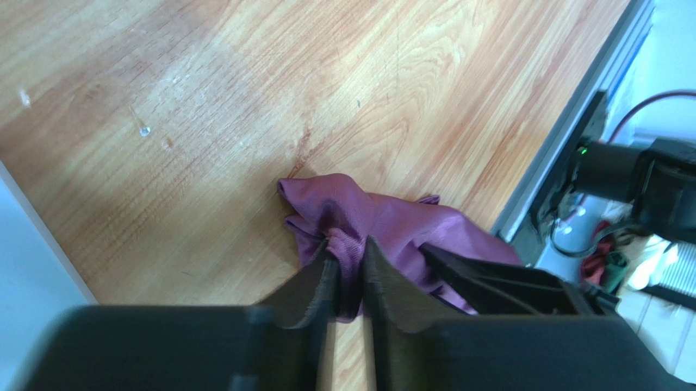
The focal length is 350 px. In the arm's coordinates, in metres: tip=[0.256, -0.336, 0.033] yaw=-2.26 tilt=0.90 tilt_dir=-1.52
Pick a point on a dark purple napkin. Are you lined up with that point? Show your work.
Dark purple napkin: at (392, 216)
Where the gripper would land, going straight down: (348, 242)
Gap right in the picture ≈ 0.042 m
Gap up in the picture ≈ -0.002 m
Picture right, in the arm's axes = (cos(yaw), sin(yaw)) = (cos(-2.26), sin(-2.26)) = (-0.636, -0.772)
Picture up, in the arm's axes = (-sin(yaw), cos(yaw)) = (0.772, -0.636)
Move = gap right · picture right + gap up · picture up = 0.042 · (-0.636, -0.772) + (-0.002) · (0.772, -0.636) = (-0.028, -0.031) m
New position = tip + move = (0.256, -0.336) + (-0.028, -0.031) = (0.228, -0.367) m
Distance to move = √((-0.028)² + (-0.031)²) = 0.042 m
Lined up (within 0.02 m)? 0.042 ≥ 0.02, so no
